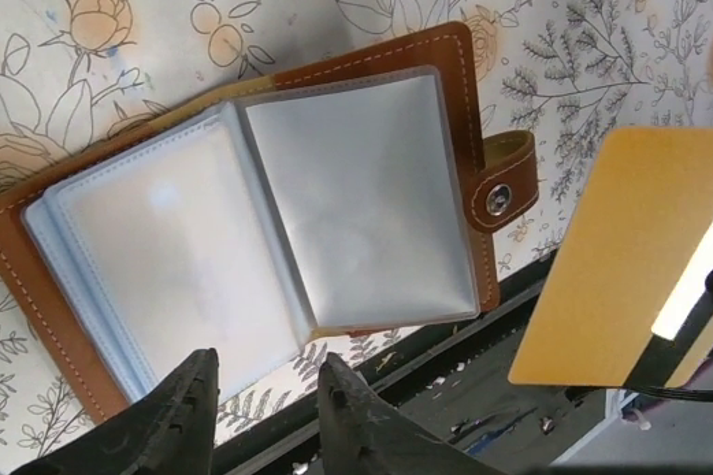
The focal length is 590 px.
1. Estimate the left/right move needed to align the gripper with the wallet at <281, 219>. Use meters.
0.005 right
2. What's the depth to the wallet at <281, 219>? Use meters.
0.198
